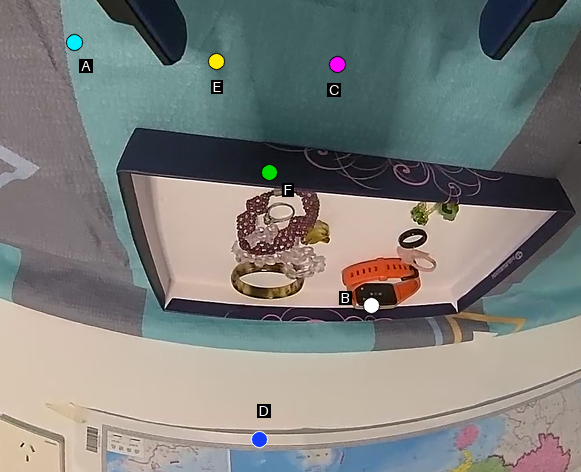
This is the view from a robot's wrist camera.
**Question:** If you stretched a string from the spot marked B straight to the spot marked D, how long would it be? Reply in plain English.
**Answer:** The segment joining the spot marked B and the spot marked D has a length of 18.9 centimeters.

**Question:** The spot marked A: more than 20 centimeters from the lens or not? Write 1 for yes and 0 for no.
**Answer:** 0

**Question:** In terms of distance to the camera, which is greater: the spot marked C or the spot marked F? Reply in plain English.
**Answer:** Of the spot marked C and the spot marked F, the camera is farther from the spot marked F.

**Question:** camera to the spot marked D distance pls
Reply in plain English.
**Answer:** The distance between the lens and the spot marked D is 34.1 centimeters.

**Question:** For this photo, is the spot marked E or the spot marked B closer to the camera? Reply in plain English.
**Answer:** For the spot marked E versus the spot marked B, closer to the camera is the spot marked E.

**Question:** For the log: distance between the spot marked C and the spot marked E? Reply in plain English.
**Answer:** The distance of the spot marked C from the spot marked E is about 5.5 centimeters.

